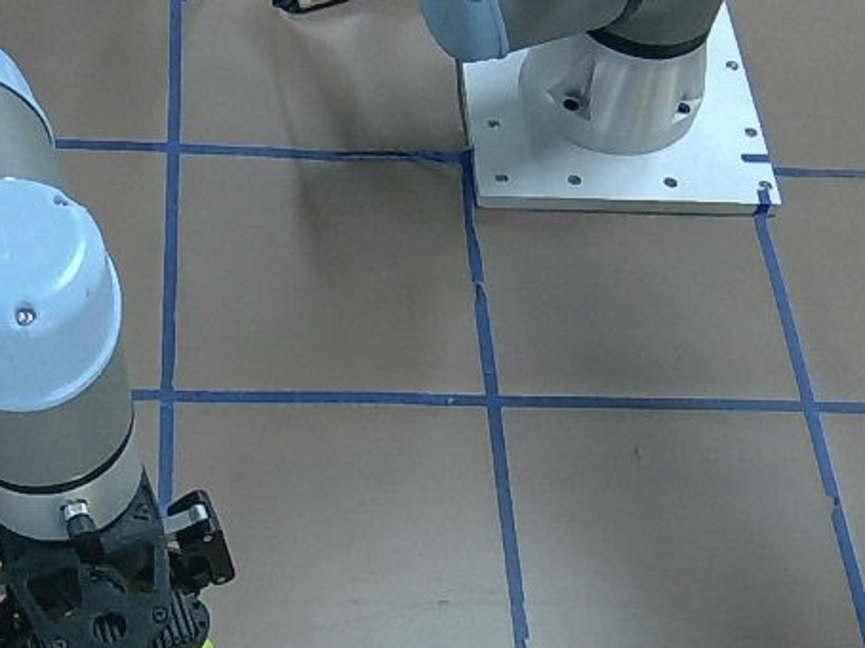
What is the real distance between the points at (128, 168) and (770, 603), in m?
0.597
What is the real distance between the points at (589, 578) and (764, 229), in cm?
37.4
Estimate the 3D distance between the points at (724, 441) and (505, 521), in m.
0.184
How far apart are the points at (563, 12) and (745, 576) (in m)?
0.412
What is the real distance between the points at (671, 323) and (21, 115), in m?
0.628
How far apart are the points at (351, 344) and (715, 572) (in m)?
0.310
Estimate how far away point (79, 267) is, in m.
0.481
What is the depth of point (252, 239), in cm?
104.8
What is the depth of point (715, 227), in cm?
108.4
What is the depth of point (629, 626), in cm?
89.8
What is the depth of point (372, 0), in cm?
117.4
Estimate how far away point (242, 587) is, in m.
0.897
